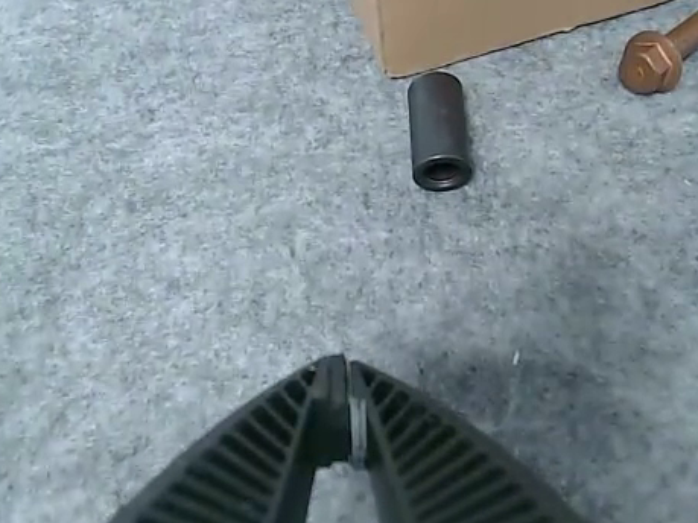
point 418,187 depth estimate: 8.5 inches
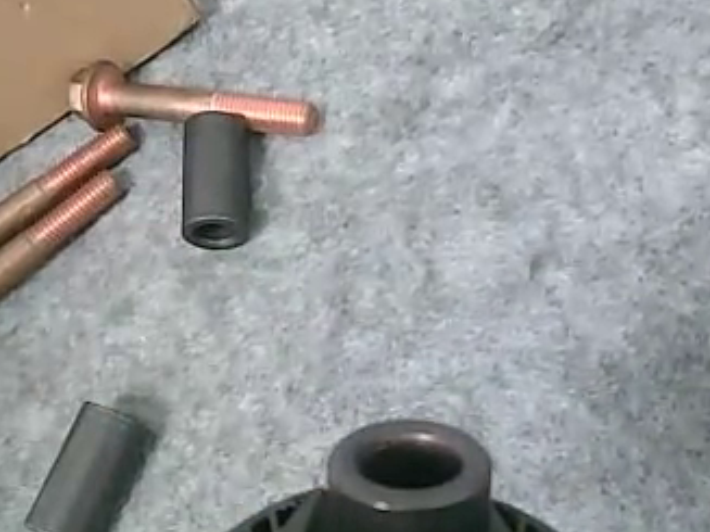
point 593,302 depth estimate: 9.1 inches
